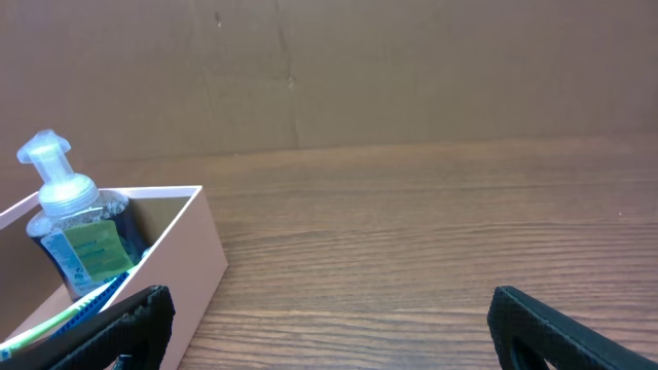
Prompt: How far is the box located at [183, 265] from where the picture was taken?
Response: 0.283 m.

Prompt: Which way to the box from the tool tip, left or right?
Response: Left.

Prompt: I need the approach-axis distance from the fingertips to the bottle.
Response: 0.181 m.

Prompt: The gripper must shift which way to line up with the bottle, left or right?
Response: Left.

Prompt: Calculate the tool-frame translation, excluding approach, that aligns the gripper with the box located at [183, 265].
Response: Left by 0.123 m, down by 0.110 m.

